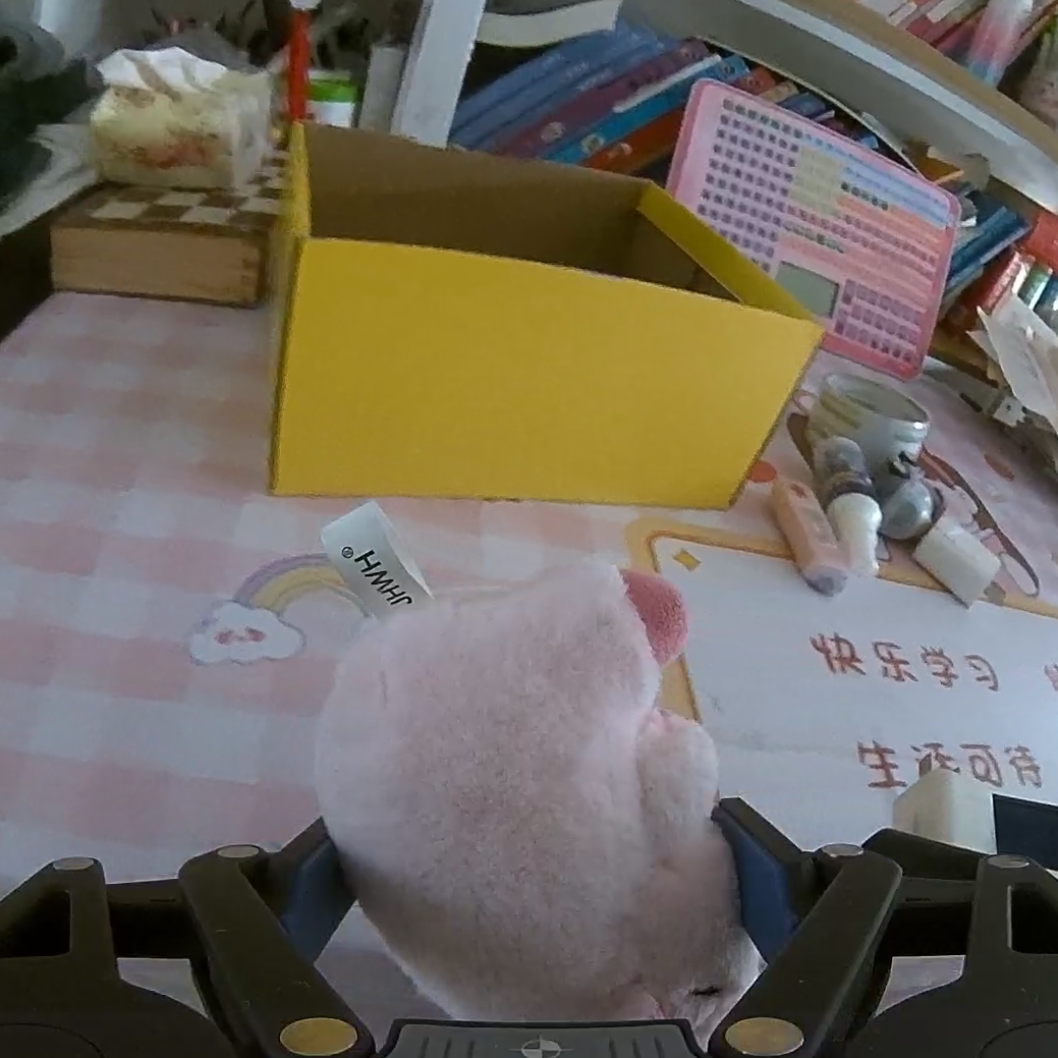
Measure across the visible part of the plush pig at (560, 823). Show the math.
Real size ≈ 6.4 cm
Edge pixels: (356, 899), (717, 766)
Size in the image = √((717 − 356)² + (899 − 766)²) = 385 px
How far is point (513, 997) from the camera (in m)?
0.110
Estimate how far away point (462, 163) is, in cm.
40.1
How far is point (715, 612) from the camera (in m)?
0.347
